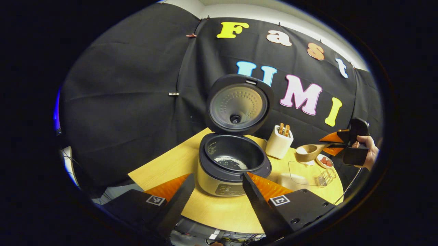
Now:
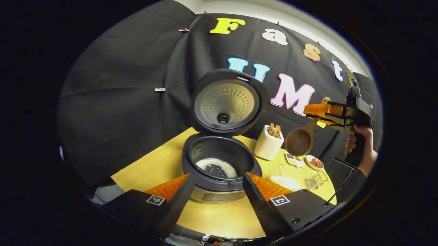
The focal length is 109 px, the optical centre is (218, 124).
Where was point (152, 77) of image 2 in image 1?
[166, 82]
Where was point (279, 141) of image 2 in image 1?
[289, 140]
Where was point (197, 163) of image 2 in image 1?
[212, 158]
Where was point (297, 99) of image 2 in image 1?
[305, 99]
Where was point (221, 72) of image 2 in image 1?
[231, 77]
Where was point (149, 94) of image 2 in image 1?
[163, 98]
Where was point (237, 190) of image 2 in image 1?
hidden
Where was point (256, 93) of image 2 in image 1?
[264, 94]
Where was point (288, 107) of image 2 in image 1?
[297, 107]
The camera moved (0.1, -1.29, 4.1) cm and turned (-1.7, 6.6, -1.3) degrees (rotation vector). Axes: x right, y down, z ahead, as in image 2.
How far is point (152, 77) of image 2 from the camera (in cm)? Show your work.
Match in image 1: (166, 82)
Lens distortion: too large to triangulate
Depth by eye ≈ 68.8 cm
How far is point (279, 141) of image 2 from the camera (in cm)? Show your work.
Match in image 1: (289, 140)
Lens distortion: too large to triangulate
Depth by eye ≈ 51.7 cm
